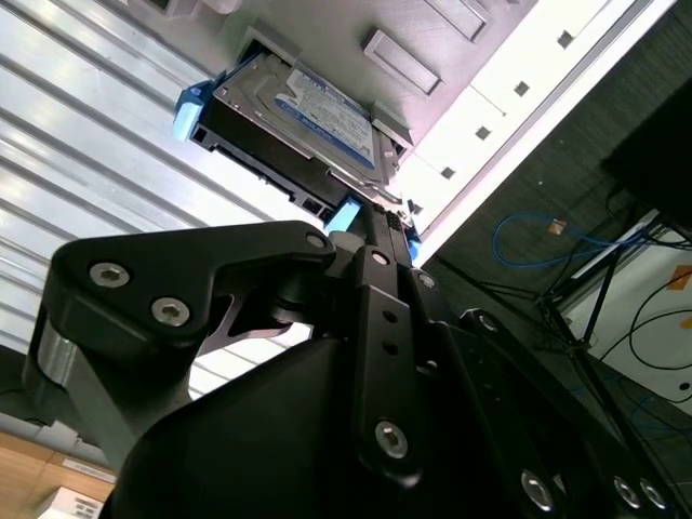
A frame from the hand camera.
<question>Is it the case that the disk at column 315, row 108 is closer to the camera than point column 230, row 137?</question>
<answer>no</answer>
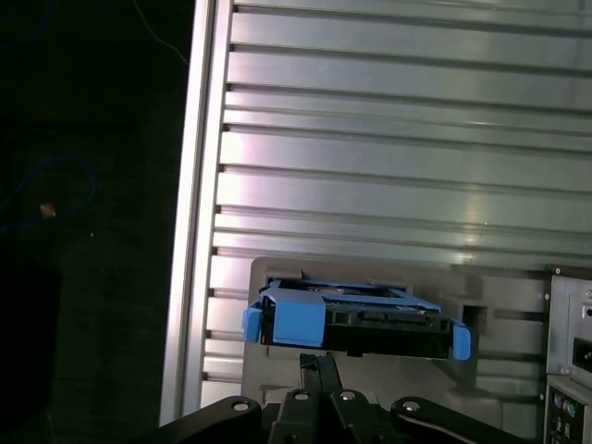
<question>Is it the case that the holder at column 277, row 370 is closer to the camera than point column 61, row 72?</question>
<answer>yes</answer>
